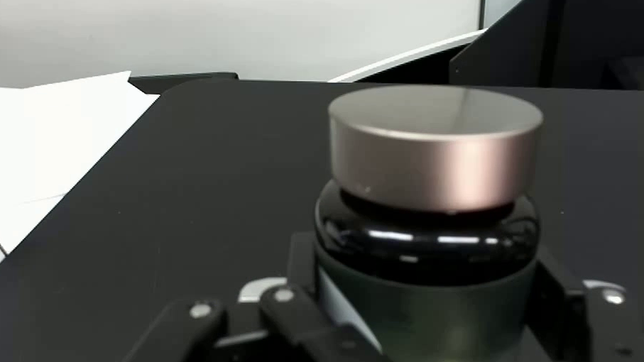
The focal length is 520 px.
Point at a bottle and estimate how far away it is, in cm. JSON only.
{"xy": [424, 217], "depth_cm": 12.9}
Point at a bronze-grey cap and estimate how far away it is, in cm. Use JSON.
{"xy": [434, 144], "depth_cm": 11.8}
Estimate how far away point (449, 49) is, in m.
1.201
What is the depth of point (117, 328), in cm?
40.2
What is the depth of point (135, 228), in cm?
48.8
